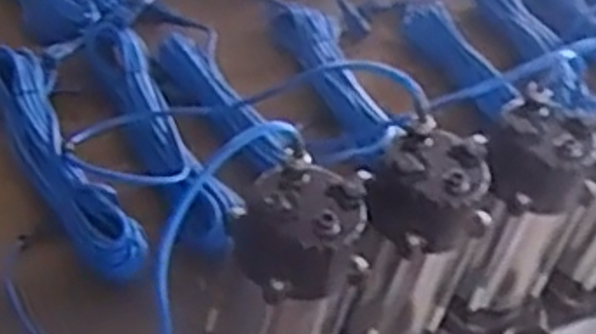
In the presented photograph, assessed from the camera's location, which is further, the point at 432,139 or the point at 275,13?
the point at 275,13

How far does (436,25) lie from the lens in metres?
1.39

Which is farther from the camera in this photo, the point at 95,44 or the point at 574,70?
the point at 95,44

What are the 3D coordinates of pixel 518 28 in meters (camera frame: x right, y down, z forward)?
(0.312, -0.198, 1.452)

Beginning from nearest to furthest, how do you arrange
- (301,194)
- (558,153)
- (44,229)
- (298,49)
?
(301,194), (558,153), (44,229), (298,49)

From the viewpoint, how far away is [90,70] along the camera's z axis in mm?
1117

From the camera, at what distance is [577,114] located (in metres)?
0.93

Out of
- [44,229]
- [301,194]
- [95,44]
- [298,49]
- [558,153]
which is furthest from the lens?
[298,49]

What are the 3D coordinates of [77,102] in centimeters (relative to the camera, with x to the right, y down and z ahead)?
(-25.1, -7.3, 111.8)

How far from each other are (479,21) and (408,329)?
675 mm

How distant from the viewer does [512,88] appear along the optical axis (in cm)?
90.1

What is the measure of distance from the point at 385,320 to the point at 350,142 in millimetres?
206

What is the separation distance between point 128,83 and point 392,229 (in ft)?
1.39

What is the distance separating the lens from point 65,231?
952 millimetres

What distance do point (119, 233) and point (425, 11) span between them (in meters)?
0.63

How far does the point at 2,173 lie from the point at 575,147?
21.16 inches

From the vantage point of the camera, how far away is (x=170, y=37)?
3.753 feet

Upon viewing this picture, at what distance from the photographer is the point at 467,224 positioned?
826 millimetres

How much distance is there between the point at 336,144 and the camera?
1.03 meters

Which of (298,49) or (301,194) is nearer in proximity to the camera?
(301,194)

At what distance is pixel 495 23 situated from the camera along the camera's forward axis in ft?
4.80

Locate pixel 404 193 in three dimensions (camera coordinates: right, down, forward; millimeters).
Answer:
(83, 20, 800)

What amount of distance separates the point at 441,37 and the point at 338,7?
15.3 cm
